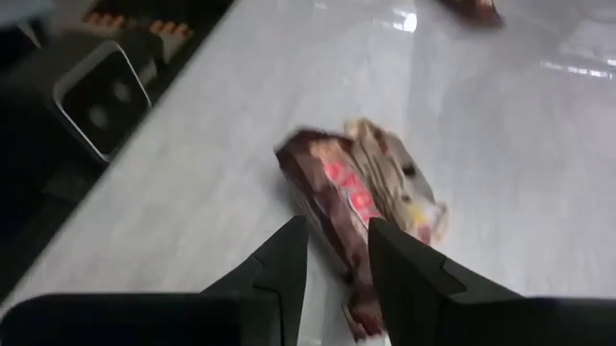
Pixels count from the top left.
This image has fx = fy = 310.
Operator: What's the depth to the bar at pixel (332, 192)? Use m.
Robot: ~0.127 m
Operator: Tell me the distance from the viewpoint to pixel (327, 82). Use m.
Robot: ~0.205 m
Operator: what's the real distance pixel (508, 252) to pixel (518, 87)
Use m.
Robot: ~0.135 m
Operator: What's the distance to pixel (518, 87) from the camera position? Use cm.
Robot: ~22.3 cm
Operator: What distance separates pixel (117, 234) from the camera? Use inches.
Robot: ~5.3 in
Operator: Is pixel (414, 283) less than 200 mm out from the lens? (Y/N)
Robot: Y
